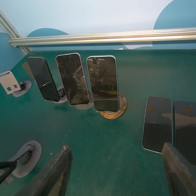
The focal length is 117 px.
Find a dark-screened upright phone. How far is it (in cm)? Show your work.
Pixel: (104, 83)
Edges: (100, 56), (105, 111)
Span in the image = sqrt((105 - 100)^2 + (111 - 56)^2) = 55 px
Physical span: about 14.3 cm
Depth = focal length * physical span / span in the image = 117 * 14.3 / 55 = 30.4 cm
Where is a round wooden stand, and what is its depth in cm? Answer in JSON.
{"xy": [123, 103], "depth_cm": 37.4}
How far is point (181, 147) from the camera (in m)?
0.274
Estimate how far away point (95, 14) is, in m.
0.504
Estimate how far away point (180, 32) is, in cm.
41.8
